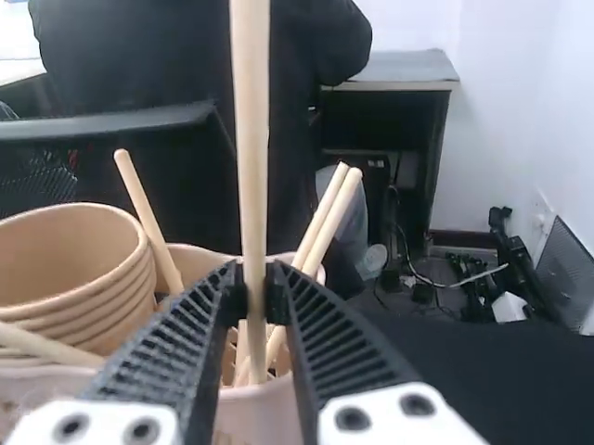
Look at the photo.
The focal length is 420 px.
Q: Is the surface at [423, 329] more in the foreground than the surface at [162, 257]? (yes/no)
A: no
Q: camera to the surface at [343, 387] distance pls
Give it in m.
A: The estimated depth of the surface at [343, 387] from the camera is 0.086 metres.
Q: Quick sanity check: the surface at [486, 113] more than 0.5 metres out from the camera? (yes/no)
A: yes
